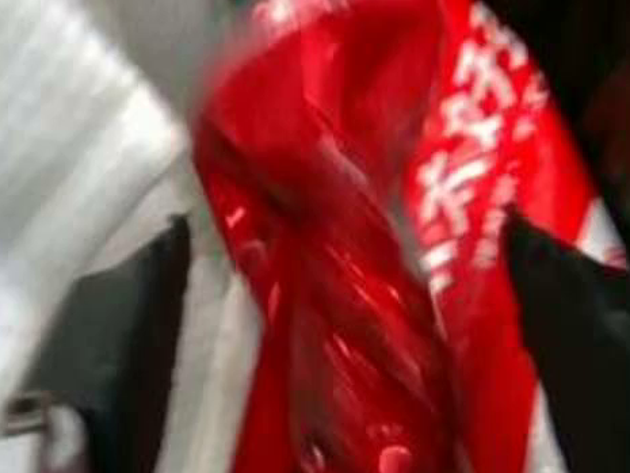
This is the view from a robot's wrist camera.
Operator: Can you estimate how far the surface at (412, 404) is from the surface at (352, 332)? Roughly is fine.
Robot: 2 centimetres.
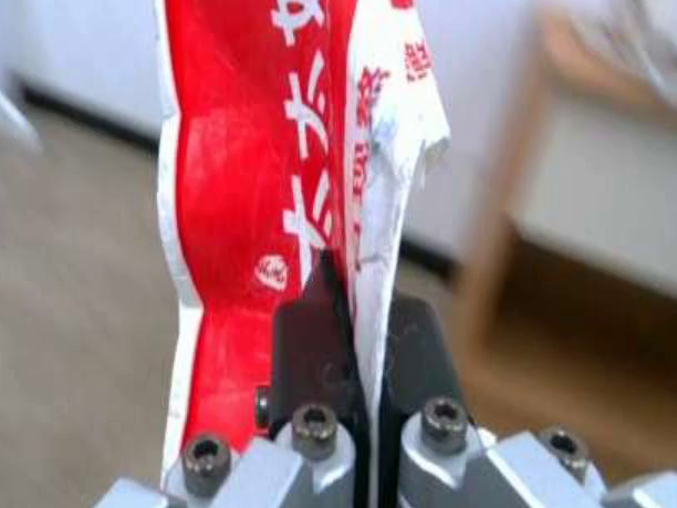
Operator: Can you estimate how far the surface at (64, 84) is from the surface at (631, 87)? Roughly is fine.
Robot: 115 centimetres.
